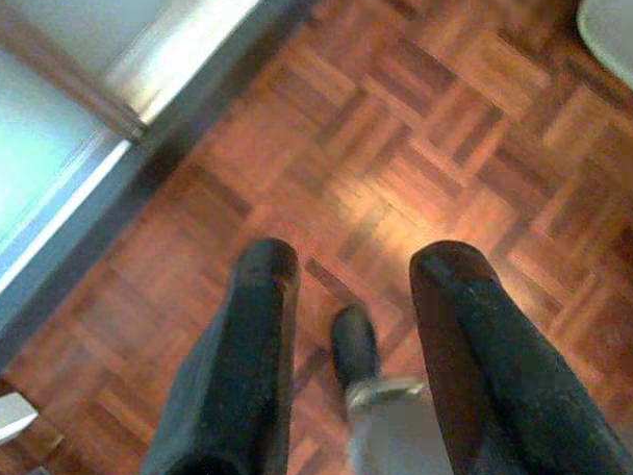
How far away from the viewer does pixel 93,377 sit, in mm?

642

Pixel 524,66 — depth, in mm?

686

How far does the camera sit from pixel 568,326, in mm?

651

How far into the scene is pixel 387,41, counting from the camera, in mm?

690

